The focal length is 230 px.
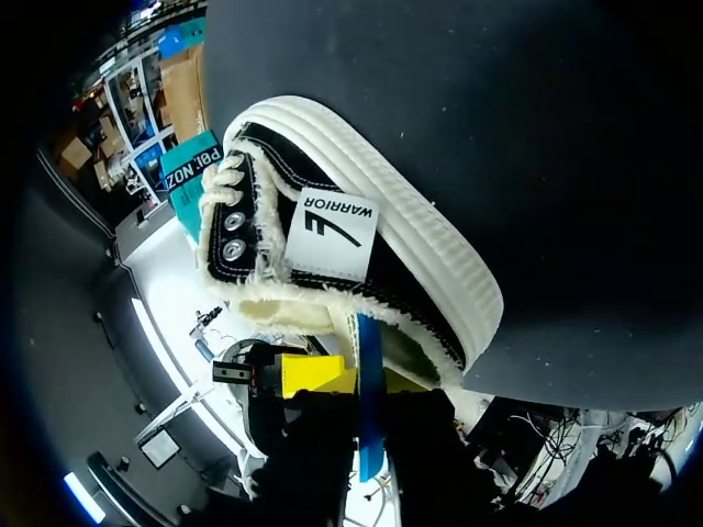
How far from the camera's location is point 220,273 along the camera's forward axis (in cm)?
8.2

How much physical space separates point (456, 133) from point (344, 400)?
4.41 inches

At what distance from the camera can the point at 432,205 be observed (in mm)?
107

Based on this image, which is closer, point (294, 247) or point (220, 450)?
point (294, 247)

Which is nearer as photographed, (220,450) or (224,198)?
(224,198)

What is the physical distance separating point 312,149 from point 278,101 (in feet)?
0.179

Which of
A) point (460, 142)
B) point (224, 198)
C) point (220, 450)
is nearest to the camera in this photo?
point (460, 142)

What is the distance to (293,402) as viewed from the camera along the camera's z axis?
7.2 cm

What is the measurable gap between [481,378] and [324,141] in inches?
7.87

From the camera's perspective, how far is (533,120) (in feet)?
0.158

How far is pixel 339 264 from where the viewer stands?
92 millimetres

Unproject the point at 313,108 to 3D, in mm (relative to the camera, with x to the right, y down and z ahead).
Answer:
(-32, -104, 109)

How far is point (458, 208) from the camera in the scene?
0.321 ft

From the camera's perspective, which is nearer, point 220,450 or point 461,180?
point 461,180

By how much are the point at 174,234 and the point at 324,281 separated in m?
3.664

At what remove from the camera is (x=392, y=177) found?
0.362ft

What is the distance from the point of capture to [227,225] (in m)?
0.095

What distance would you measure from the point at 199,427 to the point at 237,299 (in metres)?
3.316

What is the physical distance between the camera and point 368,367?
3.57 inches

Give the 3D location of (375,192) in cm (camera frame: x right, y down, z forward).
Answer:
(0.4, -4.2, 10.6)

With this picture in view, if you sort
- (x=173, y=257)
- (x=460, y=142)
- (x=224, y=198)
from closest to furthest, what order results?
(x=460, y=142), (x=224, y=198), (x=173, y=257)

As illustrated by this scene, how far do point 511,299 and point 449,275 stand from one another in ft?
0.133

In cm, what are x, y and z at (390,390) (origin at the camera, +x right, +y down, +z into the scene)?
(1.0, 4.6, 8.8)
